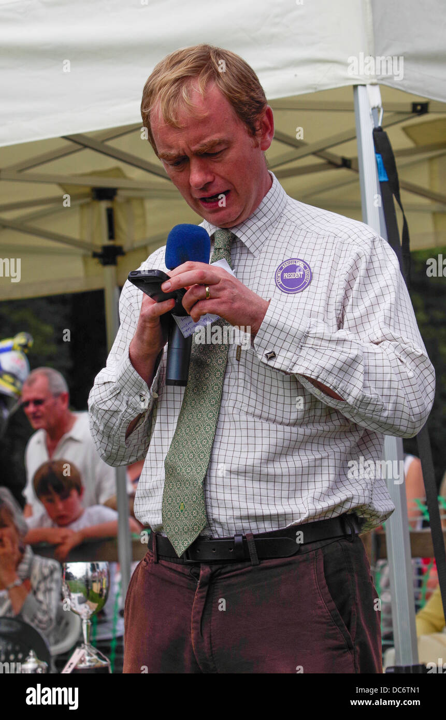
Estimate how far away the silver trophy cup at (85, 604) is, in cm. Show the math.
Edge pixels: (87, 562), (86, 673)
Physical size ≈ 35.5 cm
Apparent size = √((87 - 86)² + (673 - 562)²) = 111 px
Focal length ≈ 790 px
Distance from the camera = focal length · physical size / apparent size = 790 · 35.5 / 111 = 252.7 cm
